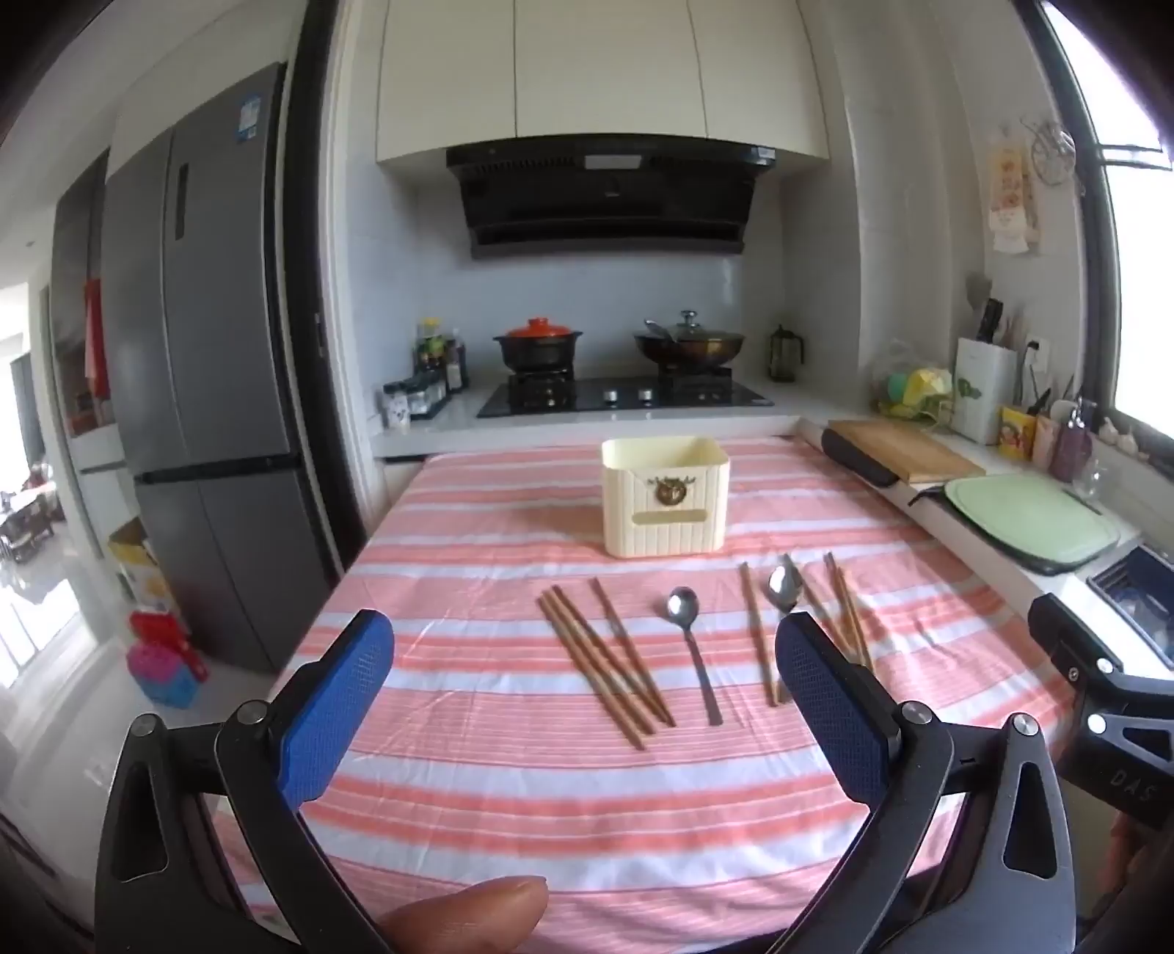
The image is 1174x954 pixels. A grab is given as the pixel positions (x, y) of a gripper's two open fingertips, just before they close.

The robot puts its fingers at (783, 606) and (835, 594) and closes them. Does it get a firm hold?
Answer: No

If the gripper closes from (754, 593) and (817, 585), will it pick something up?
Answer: Yes

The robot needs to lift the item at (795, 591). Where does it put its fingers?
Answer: [[764, 593], [808, 586]]

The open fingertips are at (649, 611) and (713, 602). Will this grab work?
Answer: Yes

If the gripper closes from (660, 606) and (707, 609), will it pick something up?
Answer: Yes

